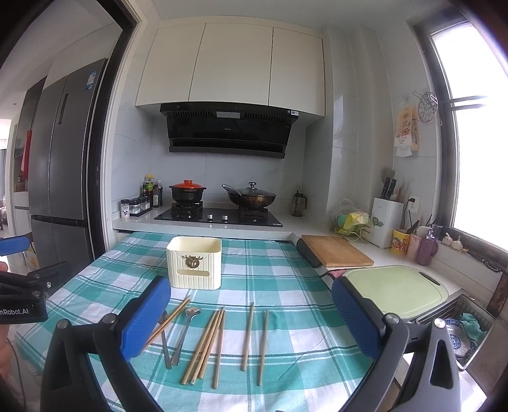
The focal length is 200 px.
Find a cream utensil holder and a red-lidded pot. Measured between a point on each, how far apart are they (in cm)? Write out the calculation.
Cream utensil holder: pixel (194, 259), depth ≈ 52.0 cm
Red-lidded pot: pixel (187, 192), depth ≈ 117.1 cm
Offset across the image ≈ 36.6 cm
Depth offset = 117.1 − 52.0 = 65.1 cm
Total distance = √(offset across the image² + depth offset²) = √(36.6² + 65.1²) = 74.7 cm
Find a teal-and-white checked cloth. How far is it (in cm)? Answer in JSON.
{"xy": [314, 362], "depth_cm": 29.9}
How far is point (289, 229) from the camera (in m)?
1.078
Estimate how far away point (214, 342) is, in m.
0.352
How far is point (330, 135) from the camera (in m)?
1.043
